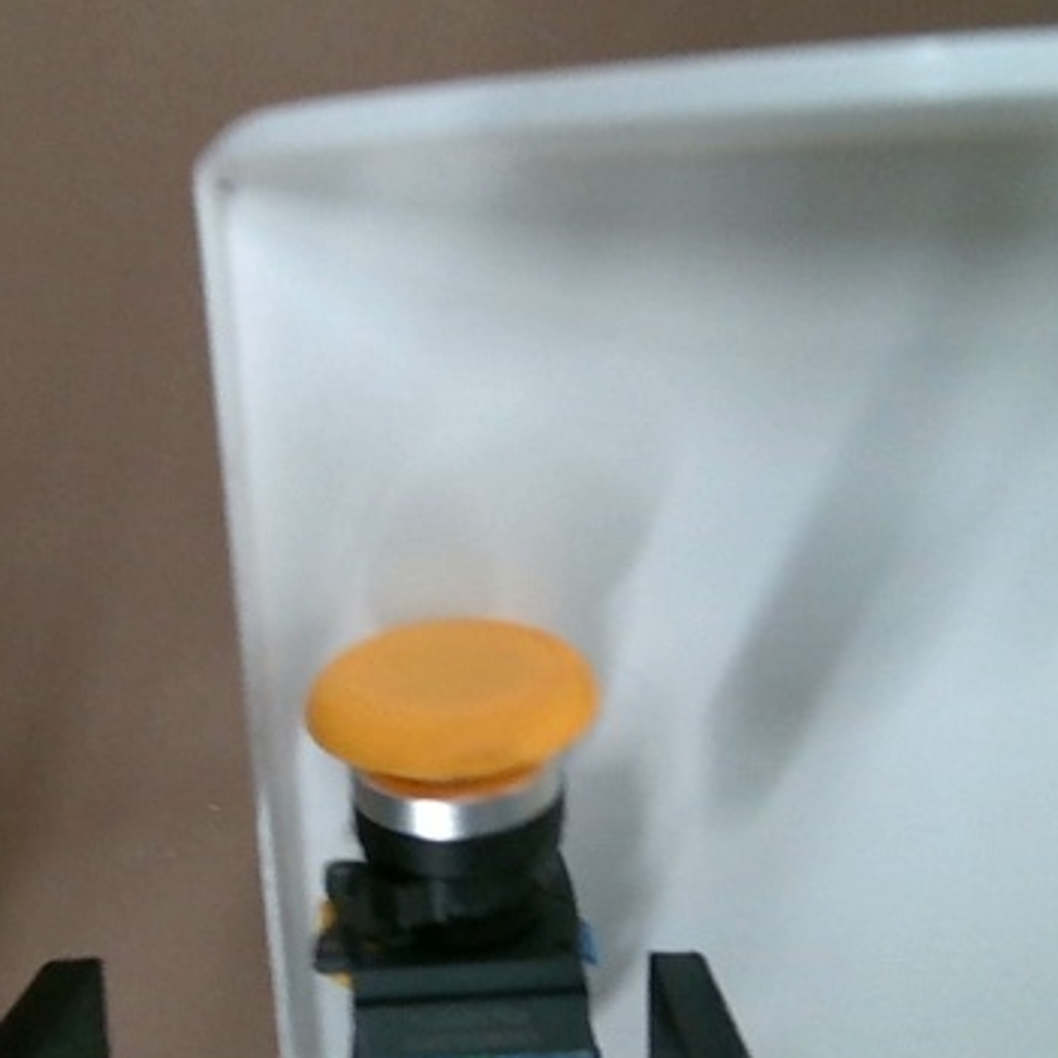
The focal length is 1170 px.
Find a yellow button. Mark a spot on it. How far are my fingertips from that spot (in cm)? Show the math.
Where the fingertips would meet: at (376, 996), depth ≈ 16.4 cm
Yellow button: at (435, 703), depth ≈ 16.0 cm
Ahead = object depth − fingertip depth = 16.0 − 16.4 = -0.4 cm
Right of the fingertips ≈ 0.8 cm
Down from the fingertips ≈ -4.2 cm
Total distance = √(ahead² + right² + down²) = √((-0.4)² + 0.8² + (-4.2)²) = 4.3 cm
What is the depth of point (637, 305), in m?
0.17
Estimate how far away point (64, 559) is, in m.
0.39
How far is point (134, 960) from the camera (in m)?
0.44
